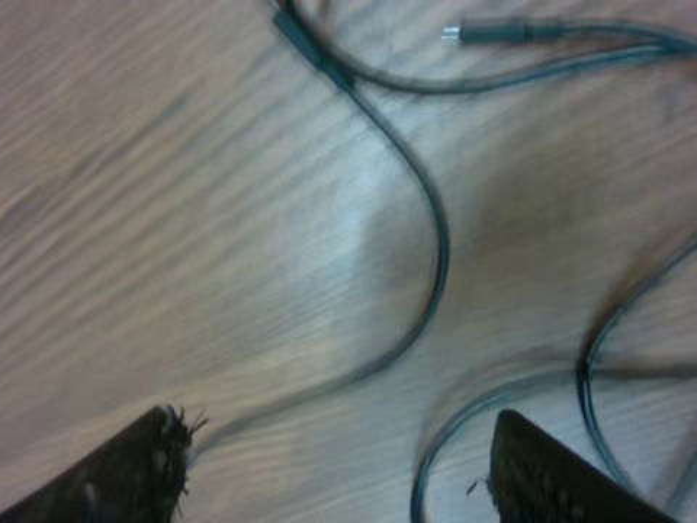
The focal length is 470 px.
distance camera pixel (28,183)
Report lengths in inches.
9.2 inches

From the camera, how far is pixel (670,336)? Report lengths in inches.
7.4 inches

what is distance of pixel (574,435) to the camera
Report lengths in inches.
8.1 inches

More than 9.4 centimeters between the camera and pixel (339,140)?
yes

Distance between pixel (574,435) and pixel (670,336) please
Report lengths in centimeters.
5.7 centimeters

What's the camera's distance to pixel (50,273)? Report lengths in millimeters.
242 millimeters

